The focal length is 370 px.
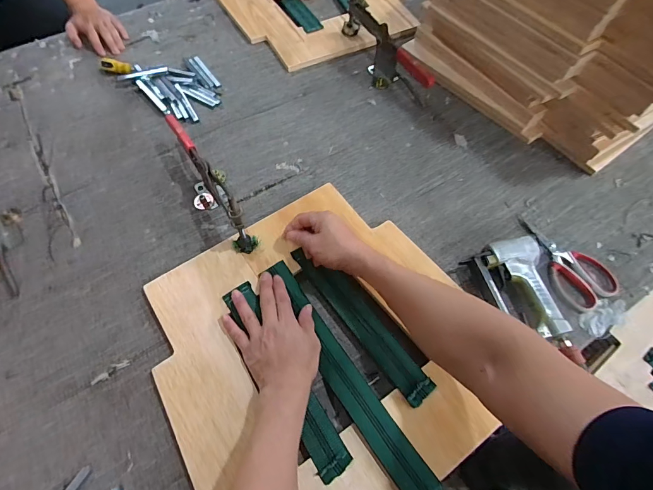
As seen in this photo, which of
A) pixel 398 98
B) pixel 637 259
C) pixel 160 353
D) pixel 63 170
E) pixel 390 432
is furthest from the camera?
pixel 398 98

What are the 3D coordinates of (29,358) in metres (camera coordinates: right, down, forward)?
(-0.443, 0.169, 0.545)

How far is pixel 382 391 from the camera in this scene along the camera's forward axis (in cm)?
53.2

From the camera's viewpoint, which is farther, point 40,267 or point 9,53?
point 9,53

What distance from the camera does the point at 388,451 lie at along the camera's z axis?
0.480 meters

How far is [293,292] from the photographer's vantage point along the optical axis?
1.927ft

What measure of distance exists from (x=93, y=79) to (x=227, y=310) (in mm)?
653

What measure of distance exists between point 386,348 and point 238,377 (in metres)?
0.220

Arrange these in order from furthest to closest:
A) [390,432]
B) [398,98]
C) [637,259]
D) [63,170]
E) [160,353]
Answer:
1. [398,98]
2. [63,170]
3. [637,259]
4. [160,353]
5. [390,432]

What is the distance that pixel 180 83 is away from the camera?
0.795 meters

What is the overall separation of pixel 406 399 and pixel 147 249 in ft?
1.589

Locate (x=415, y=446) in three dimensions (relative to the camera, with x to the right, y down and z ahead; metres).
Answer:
(0.119, 0.269, 0.489)

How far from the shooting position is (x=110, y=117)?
0.770m

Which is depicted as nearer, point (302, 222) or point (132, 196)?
point (302, 222)

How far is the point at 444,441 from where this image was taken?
494mm

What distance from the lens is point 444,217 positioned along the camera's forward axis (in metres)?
0.681

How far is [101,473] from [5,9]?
119.0cm

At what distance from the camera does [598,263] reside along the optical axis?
0.622 m

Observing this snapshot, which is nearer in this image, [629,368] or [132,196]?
[132,196]

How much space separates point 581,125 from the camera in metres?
0.672

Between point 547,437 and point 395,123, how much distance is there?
2.081 ft

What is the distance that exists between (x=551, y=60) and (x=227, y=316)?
701mm

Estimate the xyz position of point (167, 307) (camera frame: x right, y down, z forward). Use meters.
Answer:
(-0.248, 0.097, 0.572)
